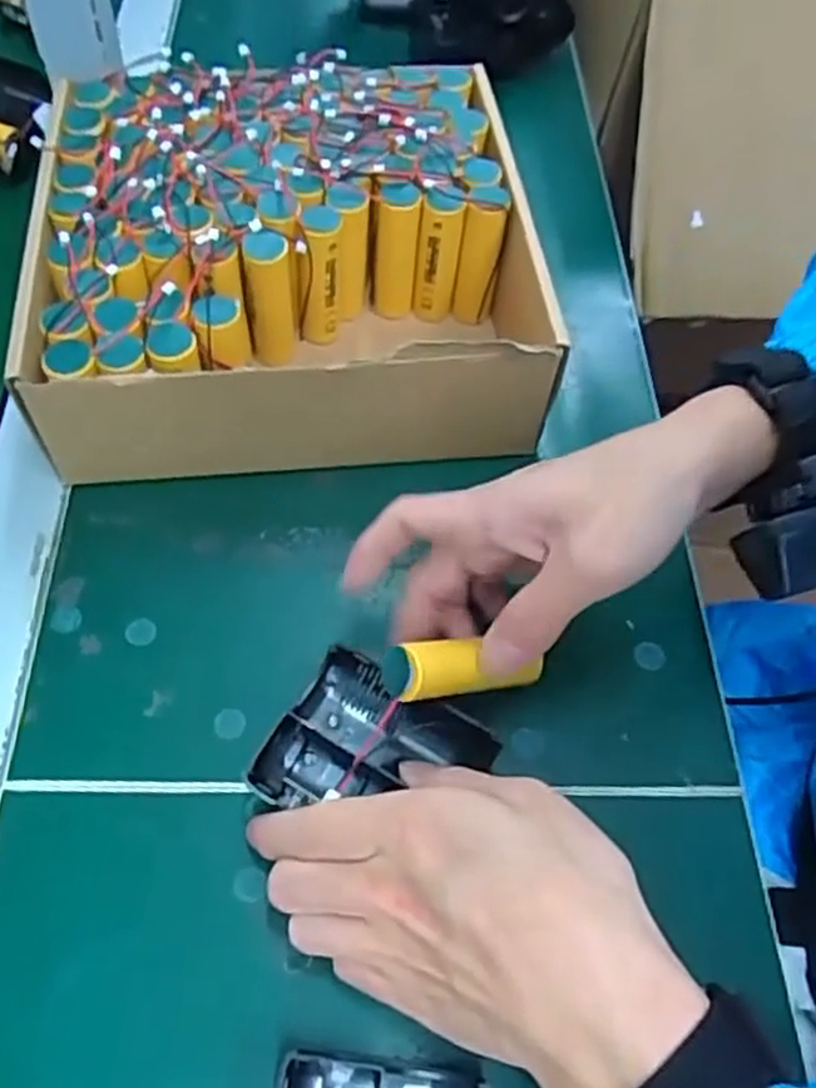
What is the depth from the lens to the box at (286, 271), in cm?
44.4
